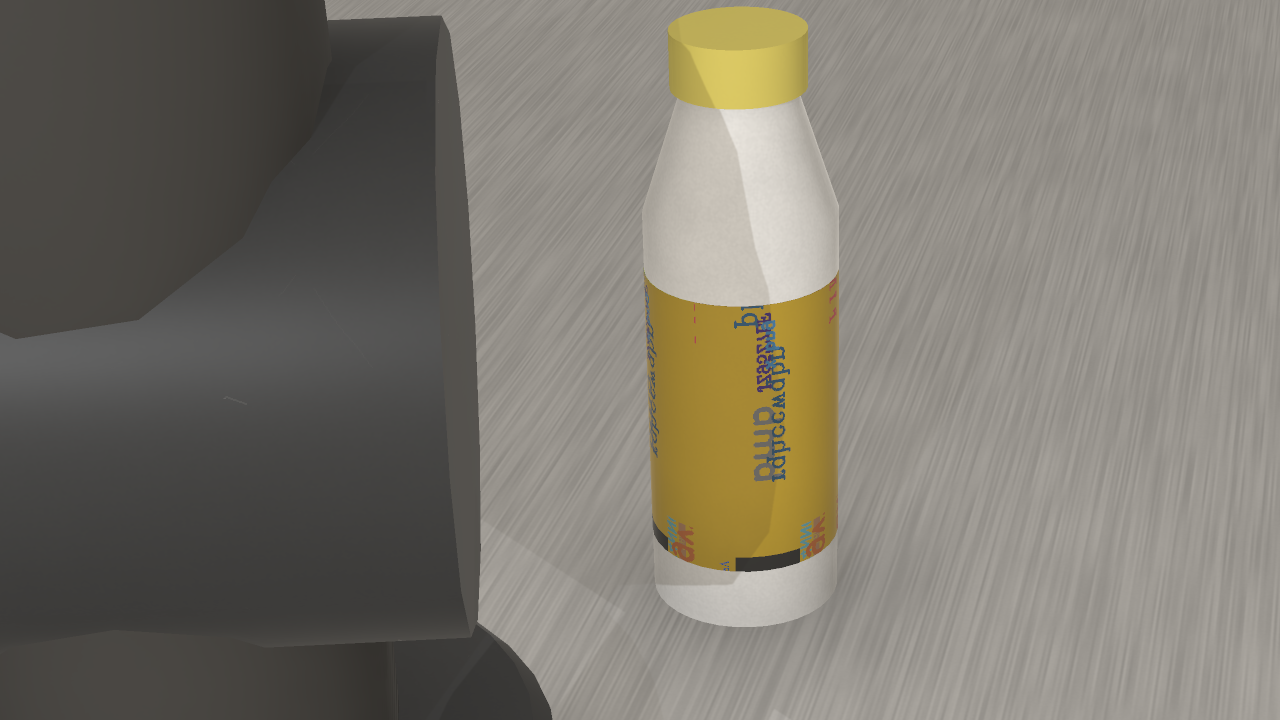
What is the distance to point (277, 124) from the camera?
351 mm

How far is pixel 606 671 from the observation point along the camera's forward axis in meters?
0.521

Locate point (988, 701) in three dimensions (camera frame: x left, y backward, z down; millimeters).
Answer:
(-76, -506, 75)

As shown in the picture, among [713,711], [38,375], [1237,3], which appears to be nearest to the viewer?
[38,375]

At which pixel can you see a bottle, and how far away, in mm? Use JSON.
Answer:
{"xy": [742, 328], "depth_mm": 502}

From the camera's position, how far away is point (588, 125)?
33.01 inches

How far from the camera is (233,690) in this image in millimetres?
391

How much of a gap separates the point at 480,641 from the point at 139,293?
14.6 cm

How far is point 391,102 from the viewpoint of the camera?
36.5 centimetres

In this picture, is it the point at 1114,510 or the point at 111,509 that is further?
the point at 1114,510

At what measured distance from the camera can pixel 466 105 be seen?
862 millimetres

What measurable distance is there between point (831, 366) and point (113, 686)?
0.194 metres

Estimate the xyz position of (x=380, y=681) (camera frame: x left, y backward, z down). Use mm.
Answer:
(47, -423, 59)

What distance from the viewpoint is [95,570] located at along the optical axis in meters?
0.365

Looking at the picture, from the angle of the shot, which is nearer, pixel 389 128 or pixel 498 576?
pixel 389 128

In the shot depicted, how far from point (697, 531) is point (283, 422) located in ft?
0.623

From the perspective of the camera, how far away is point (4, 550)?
36.1 centimetres

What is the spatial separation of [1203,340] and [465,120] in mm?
302
